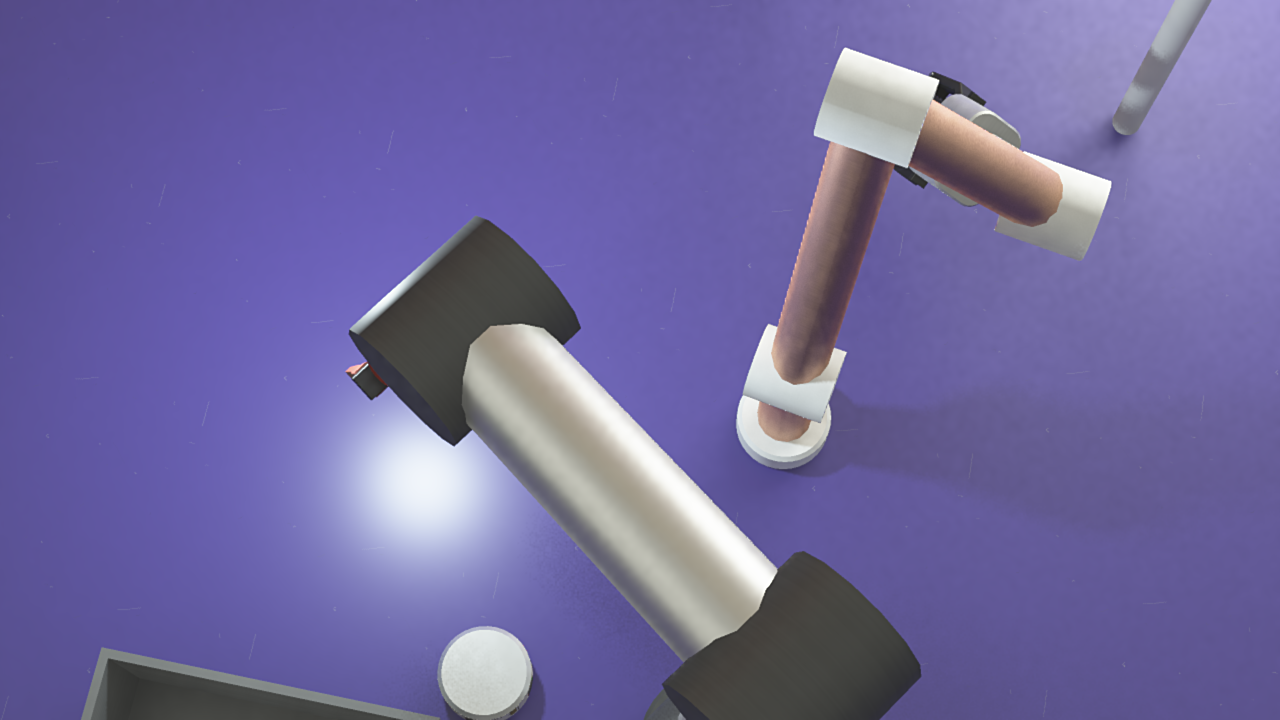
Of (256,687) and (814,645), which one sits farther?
(256,687)

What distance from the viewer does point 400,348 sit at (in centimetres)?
137.1

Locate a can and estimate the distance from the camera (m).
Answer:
[485,674], 1.854 m

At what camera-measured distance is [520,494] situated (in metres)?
1.939

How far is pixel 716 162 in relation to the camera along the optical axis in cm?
203.9

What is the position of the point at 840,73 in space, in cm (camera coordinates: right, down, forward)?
(14.4, -20.5, 147.1)

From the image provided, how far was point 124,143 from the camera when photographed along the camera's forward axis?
6.714ft

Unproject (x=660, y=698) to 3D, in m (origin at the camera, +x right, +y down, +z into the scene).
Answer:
(0.018, 0.304, 1.847)

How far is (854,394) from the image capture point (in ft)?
6.455

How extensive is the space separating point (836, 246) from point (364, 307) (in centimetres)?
57.9

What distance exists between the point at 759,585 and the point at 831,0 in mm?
970

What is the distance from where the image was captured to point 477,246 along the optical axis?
1398 mm

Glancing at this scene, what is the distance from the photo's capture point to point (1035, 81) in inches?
81.28

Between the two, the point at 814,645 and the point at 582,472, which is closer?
the point at 814,645

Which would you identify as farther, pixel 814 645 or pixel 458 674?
pixel 458 674

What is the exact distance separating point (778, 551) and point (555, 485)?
624 mm

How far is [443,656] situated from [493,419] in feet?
1.812

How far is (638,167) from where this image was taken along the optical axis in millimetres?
2038
